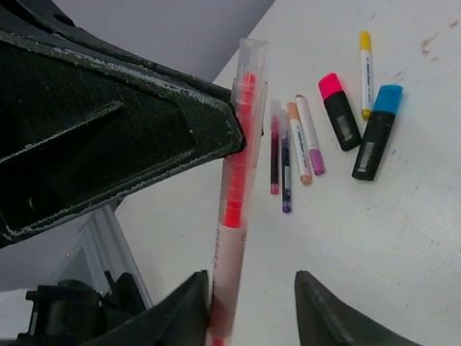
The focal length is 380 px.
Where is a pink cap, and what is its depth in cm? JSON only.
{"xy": [330, 84], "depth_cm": 44.7}
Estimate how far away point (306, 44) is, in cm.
52.0
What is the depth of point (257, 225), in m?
0.46
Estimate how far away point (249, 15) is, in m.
0.64
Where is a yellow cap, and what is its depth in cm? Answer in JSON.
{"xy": [364, 38], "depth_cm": 45.3}
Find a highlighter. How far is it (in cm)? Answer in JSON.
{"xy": [379, 127], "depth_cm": 38.8}
